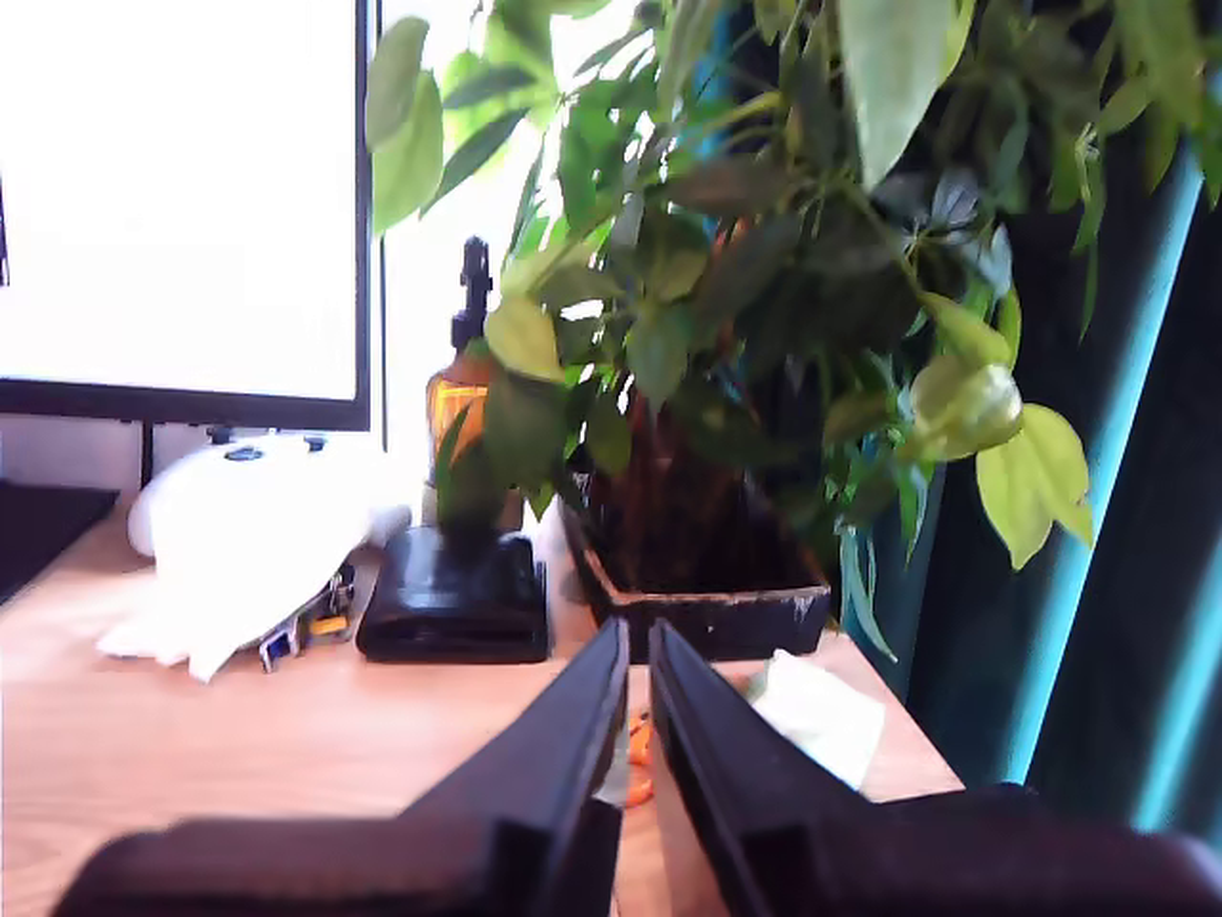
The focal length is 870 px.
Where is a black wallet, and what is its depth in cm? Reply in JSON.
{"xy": [461, 597], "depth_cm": 44.2}
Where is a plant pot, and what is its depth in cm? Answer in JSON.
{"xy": [728, 625], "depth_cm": 43.8}
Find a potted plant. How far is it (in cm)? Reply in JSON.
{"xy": [787, 243], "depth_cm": 37.0}
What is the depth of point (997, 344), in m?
0.36
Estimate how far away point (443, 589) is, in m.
0.45
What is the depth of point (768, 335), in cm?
40.0
